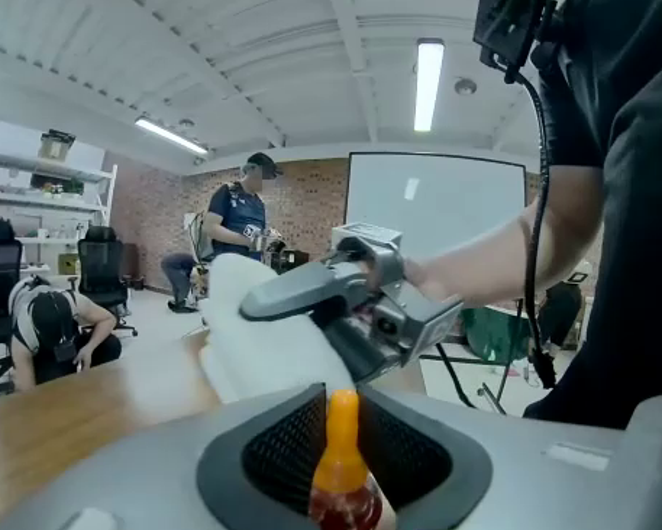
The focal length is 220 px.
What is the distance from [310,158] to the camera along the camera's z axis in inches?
124.86

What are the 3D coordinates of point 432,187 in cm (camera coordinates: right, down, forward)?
(62.3, -49.2, 125.3)

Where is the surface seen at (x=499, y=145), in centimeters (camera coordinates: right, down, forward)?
(227.8, -170.4, 236.8)

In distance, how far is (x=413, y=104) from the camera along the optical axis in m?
2.21

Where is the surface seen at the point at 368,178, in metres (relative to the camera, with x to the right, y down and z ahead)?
(0.239, -0.562, 1.366)

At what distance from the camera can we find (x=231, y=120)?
2854 mm

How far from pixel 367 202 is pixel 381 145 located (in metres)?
2.08

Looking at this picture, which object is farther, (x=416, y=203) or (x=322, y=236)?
(x=322, y=236)

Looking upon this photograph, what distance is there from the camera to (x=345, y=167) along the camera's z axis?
303.1 centimetres

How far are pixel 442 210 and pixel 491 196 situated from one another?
0.34 meters

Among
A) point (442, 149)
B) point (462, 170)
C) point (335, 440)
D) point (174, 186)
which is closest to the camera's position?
point (335, 440)

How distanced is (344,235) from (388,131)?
10.895 ft

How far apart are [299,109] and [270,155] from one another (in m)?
1.00

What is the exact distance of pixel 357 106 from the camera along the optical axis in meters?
2.43

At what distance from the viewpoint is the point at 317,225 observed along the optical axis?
3103 millimetres

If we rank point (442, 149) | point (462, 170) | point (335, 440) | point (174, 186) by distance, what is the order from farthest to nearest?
point (174, 186)
point (442, 149)
point (462, 170)
point (335, 440)

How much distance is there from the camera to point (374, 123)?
2.52 m

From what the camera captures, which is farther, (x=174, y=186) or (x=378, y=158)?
(x=174, y=186)

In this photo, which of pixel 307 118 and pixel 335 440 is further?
pixel 307 118

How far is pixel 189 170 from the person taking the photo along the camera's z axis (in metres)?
3.85

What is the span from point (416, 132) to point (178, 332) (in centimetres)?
399.7

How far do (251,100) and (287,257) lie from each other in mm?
2089

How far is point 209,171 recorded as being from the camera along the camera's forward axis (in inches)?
145.30
